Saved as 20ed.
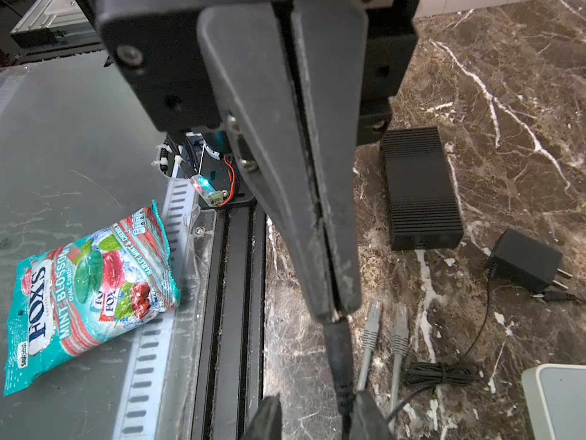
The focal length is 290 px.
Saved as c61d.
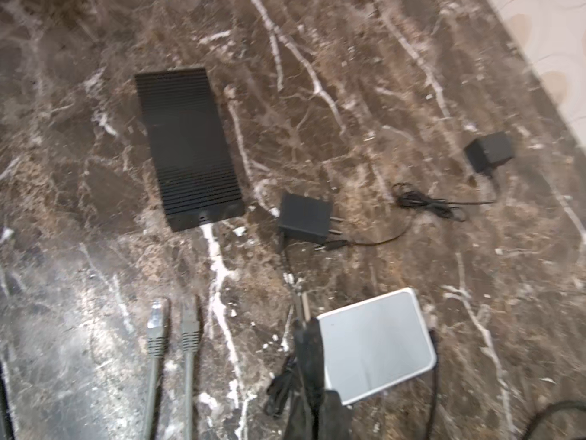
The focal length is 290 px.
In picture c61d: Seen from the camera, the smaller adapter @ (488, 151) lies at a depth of 0.35 m.
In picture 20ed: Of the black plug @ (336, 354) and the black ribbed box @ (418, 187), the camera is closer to the black plug.
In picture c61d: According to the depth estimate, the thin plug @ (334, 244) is 0.29 m from the camera.
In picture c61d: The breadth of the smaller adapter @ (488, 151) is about 0.06 m.
